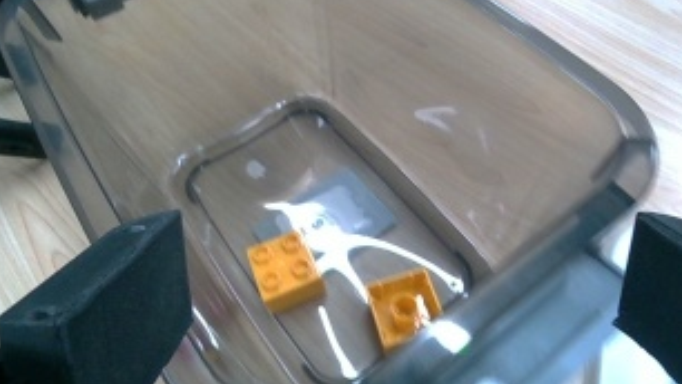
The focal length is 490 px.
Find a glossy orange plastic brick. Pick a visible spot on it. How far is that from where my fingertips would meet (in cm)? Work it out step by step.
Where the fingertips would meet: pixel (402, 228), depth ≈ 11.2 cm
Glossy orange plastic brick: pixel (288, 280), depth ≈ 24.5 cm
Ahead = object depth - fingertip depth = 24.5 - 11.2 = 13.3 cm
Right of the fingertips ≈ -4.7 cm
Down from the fingertips ≈ 3.4 cm
Total distance = √(ahead² + right² + down²) = √(13.3² + (-4.7)² + 3.4²) = 14.5 cm
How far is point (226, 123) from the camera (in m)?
0.330
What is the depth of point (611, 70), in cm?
34.5
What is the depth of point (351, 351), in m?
0.245
